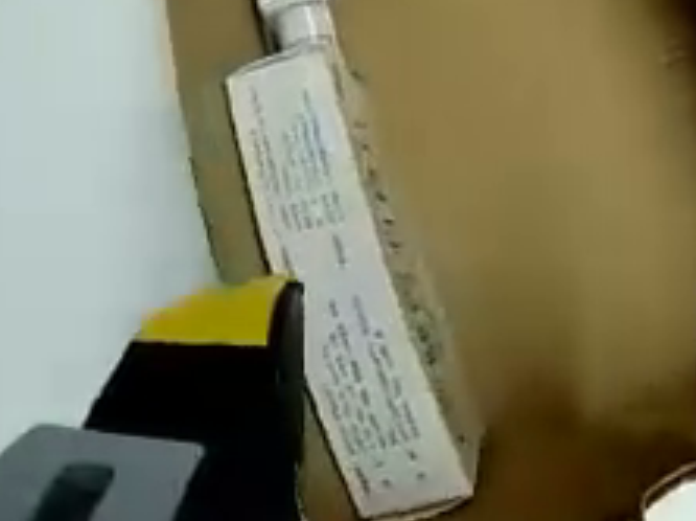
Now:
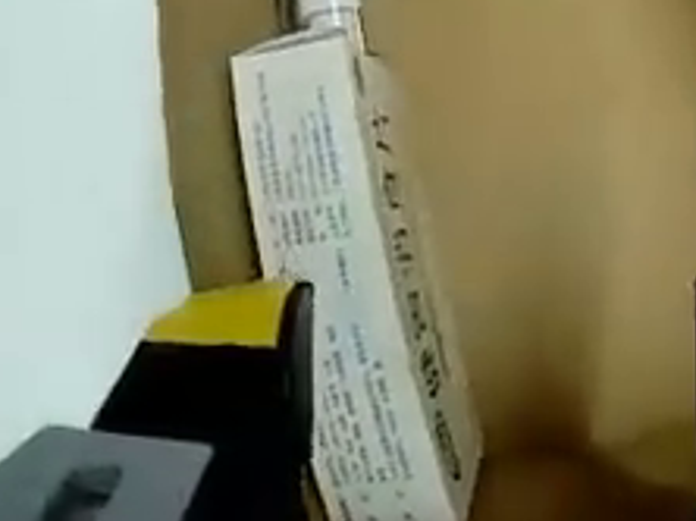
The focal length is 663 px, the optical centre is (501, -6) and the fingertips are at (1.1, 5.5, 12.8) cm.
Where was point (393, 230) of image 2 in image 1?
[381, 218]
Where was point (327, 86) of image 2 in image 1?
[311, 91]
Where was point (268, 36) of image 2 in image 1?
[256, 57]
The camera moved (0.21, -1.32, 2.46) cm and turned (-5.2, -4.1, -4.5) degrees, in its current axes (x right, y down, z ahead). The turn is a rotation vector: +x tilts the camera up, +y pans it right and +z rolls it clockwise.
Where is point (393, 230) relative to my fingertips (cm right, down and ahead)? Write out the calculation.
Same point in image 1: (381, 218)
Lens distortion: large, but it mostly cancels out here
With the camera's turn undone = (381, 218) rotated by (5.2, 4.1, 4.5) degrees = (418, 143)
Disparity in y = 143 - 230 = -87 px
Pixels from centre = 143 - (-6) = 149 px
Depth = (focal length * move down - pixels from centre * move ahead) / disparity = (663 * (-1.32) - 149 * 2.46) / (-87) = (-875.16 - 366.54) / (-87) = -1241.7 / (-87) = 14.3 cm
Right of the camera ≈ -2.5 cm
Down from the camera ≈ 5.4 cm
Offset = (right, down, depth) - fingertips = (-2.5, 5.4, 14.3) - (1.1, 5.5, 12.8) = (-3.6, -0.1, 1.5) cm
If I closed now, would that point be between the fingertips? no
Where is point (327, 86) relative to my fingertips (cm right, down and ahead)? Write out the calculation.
Same point in image 1: (311, 91)
Lens distortion: small
With the camera's turn undone = (311, 91) rotated by (5.2, 4.1, 4.5) degrees = (358, 16)
Disparity in y = 16 - 86 = -70 px
Pixels from centre = 16 - (-6) = 22 px
Depth = (focal length * move down - pixels from centre * move ahead) / disparity = (663 * (-1.32) - 22 * 2.46) / (-70) = (-875.16 - 54.12) / (-70) = -929.28 / (-70) = 13.3 cm
Right of the camera = (x - centre x) * depth / focal length = (327 - 501) * 13.3 / 663 = -3.5 cm
Down from the camera = (y - centre y) * depth / focal length = (86 - (-6)) * 13.3 / 663 = 1.8 cm
Offset = (right, down, depth) - fingertips = (-3.5, 1.8, 13.3) - (1.1, 5.5, 12.8) = (-4.6, -3.7, 0.5) cm
If I closed now, would that point be between the fingertips? no
